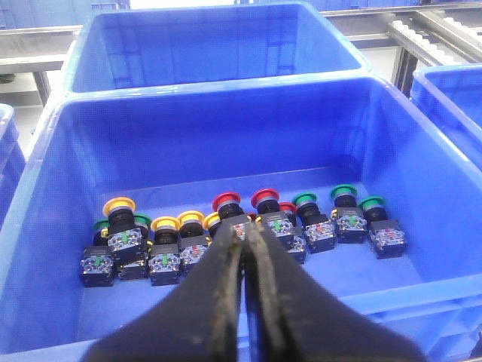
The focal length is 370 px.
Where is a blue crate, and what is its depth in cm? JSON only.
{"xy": [128, 49], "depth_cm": 73.8}
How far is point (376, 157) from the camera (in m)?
0.518
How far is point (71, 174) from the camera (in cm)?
43.9
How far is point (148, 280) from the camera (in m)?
0.441
